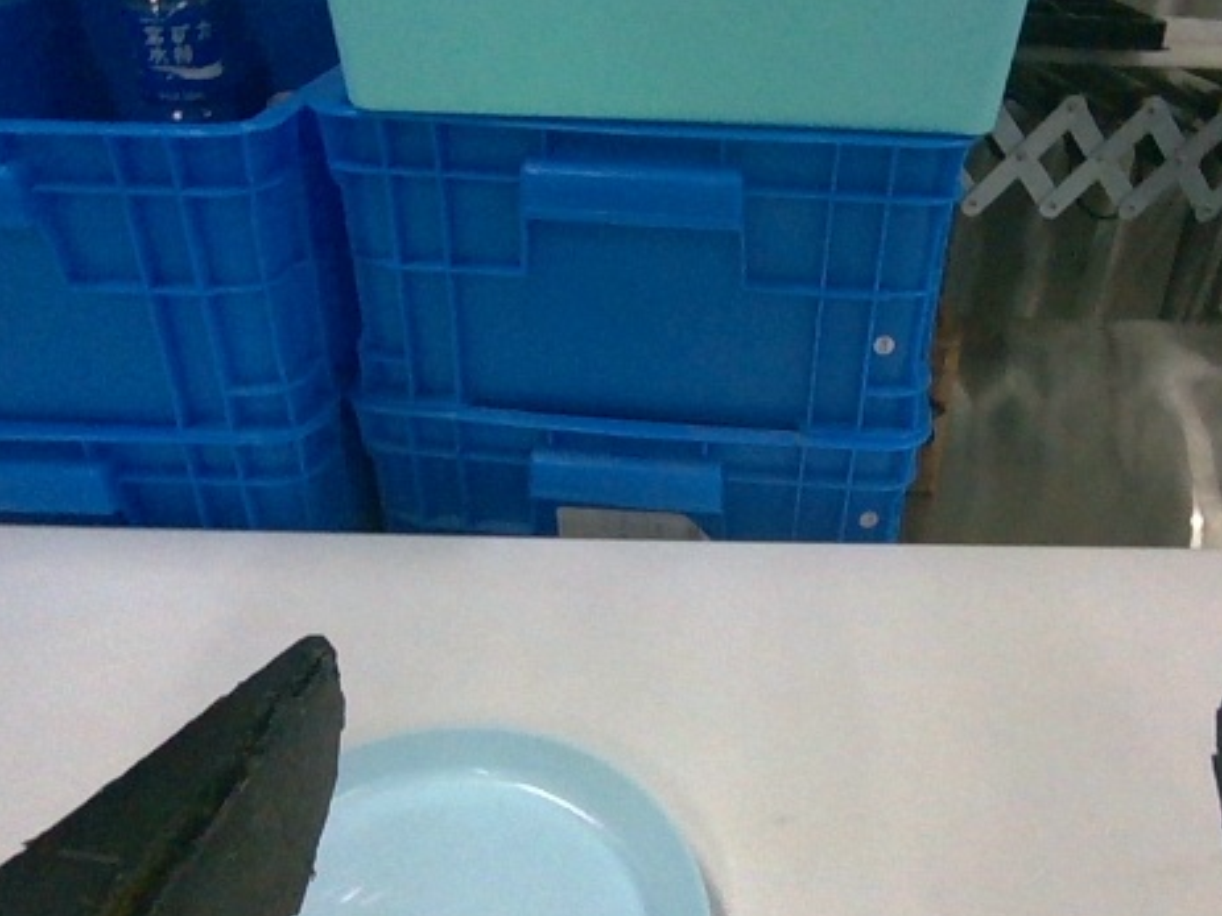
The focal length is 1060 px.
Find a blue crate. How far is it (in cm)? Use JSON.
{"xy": [576, 270], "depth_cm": 52.3}
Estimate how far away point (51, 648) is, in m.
0.466
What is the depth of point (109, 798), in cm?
7.6
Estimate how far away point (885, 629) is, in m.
0.502
